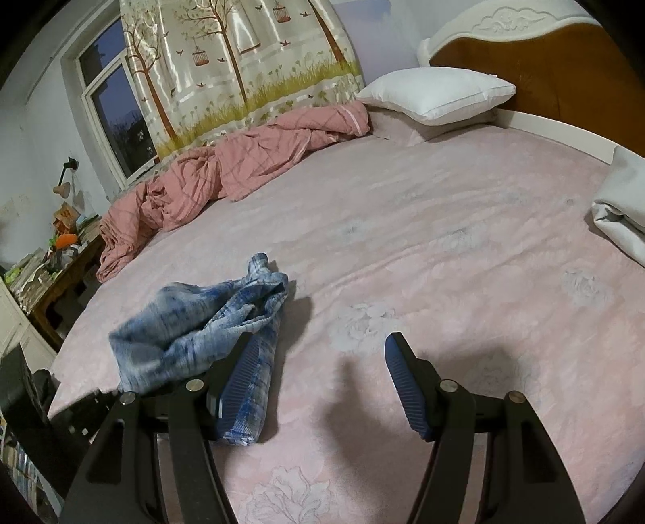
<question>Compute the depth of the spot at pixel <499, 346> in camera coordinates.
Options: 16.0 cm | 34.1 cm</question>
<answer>16.0 cm</answer>
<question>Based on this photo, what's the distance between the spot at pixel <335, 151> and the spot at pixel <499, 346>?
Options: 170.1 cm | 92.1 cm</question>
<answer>92.1 cm</answer>
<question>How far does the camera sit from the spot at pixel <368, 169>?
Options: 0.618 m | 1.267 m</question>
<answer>0.618 m</answer>
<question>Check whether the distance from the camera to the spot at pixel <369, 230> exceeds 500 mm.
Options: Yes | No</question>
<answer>No</answer>
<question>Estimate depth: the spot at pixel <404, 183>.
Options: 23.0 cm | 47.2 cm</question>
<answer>47.2 cm</answer>
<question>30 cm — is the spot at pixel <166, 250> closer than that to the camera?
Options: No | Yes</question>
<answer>No</answer>
